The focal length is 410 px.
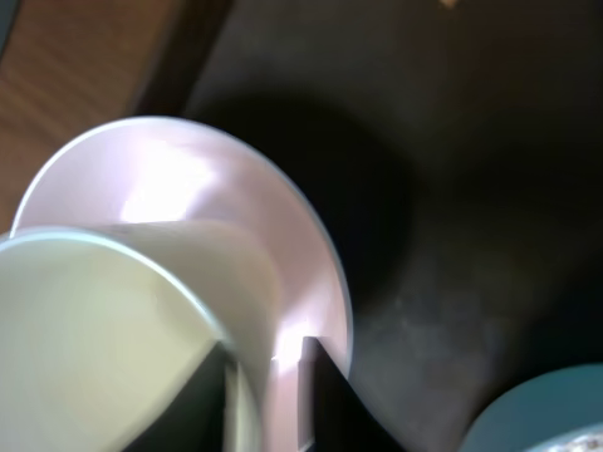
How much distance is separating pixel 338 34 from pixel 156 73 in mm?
73

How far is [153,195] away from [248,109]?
0.158 ft

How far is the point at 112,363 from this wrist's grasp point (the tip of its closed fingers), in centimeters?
6.9

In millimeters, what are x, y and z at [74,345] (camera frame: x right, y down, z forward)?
(-73, 39, 124)

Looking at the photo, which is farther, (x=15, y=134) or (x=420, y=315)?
(x=15, y=134)

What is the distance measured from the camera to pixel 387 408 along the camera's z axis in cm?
16.2

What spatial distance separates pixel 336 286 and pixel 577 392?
3.00 inches

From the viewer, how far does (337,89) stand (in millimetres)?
146

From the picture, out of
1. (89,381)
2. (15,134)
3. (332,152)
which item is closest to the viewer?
(89,381)

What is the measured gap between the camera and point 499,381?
0.152 metres

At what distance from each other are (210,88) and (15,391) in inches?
4.73

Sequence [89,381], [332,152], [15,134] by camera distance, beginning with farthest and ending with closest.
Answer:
[15,134] → [332,152] → [89,381]

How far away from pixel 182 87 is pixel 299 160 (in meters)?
0.055

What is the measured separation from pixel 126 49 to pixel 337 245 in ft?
0.386

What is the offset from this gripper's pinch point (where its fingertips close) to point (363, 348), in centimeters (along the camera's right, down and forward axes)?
(3.3, 1.3, 6.5)

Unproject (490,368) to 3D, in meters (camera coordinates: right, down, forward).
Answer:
(0.067, 0.051, 0.152)

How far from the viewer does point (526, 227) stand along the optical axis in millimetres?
142

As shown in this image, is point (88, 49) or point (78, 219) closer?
point (78, 219)

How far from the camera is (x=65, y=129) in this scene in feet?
0.570

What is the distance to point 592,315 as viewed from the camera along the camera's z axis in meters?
0.143

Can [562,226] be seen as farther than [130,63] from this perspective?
No

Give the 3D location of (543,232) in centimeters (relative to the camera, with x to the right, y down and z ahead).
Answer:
(7.9, 0.2, 14.1)

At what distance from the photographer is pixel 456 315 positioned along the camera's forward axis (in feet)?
0.496

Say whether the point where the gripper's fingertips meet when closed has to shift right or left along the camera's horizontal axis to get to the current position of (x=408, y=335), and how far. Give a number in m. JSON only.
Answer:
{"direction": "right", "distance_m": 0.049}

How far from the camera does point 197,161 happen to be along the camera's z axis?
14.3 cm

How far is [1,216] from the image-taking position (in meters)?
0.188

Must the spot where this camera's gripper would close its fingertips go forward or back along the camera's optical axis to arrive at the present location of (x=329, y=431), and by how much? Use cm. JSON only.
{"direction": "back", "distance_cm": 3.3}
